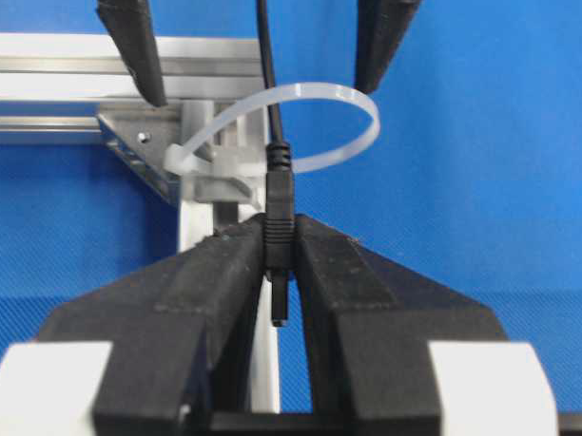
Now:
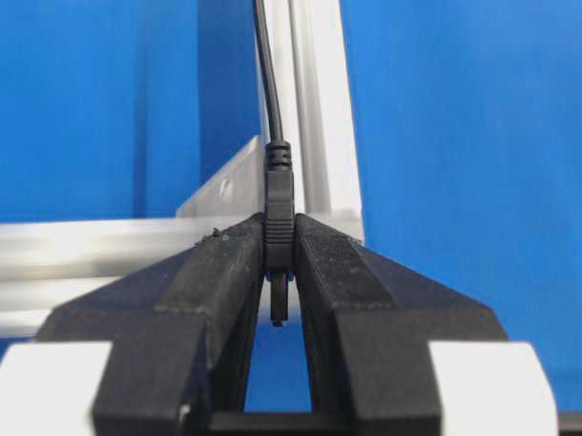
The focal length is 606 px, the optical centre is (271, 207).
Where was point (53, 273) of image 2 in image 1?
out of view
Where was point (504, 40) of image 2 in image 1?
out of view
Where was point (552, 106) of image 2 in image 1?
out of view
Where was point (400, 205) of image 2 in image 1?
out of view
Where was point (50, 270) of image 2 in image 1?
out of view
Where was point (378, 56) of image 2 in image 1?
out of view
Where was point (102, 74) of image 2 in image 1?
out of view
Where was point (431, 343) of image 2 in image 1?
on the gripper
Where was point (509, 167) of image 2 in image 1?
out of view
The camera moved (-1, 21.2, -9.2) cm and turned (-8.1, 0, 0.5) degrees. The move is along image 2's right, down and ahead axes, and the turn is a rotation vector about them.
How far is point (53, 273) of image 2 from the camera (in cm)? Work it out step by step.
In image 1: out of view, so can't triangulate
Depth ≈ 17.4 cm
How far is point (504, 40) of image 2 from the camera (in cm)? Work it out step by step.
In image 1: out of view, so can't triangulate
Depth ≈ 24.3 cm
